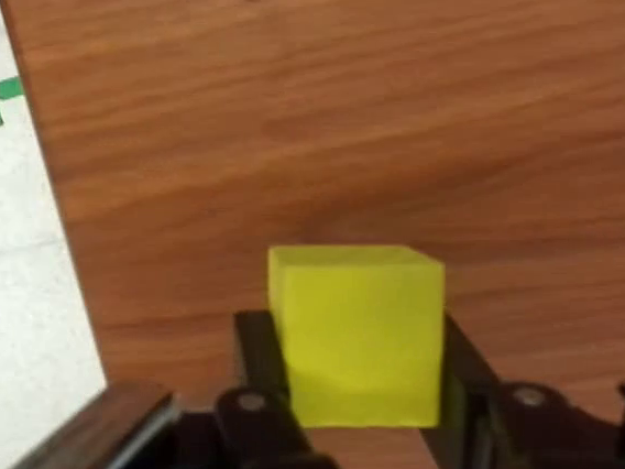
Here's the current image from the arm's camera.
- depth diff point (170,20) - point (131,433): 5.3 in
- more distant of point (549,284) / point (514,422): point (549,284)
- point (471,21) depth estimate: 9.6 in
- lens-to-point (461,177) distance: 10.0 in
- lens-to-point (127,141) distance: 10.1 in
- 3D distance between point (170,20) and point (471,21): 3.5 in
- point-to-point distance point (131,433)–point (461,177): 6.5 in
